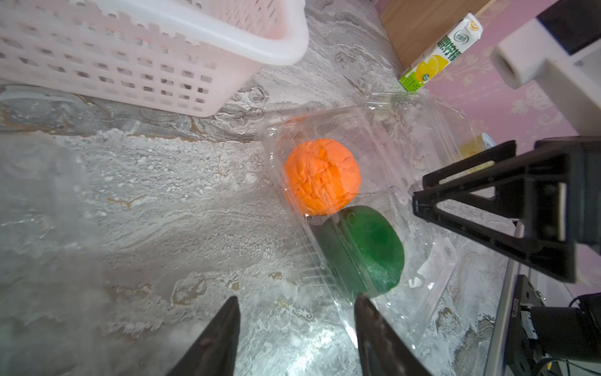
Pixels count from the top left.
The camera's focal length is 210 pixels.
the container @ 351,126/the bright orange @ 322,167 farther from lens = The container
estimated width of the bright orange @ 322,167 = 6.0 centimeters
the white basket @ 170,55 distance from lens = 11.8 centimeters
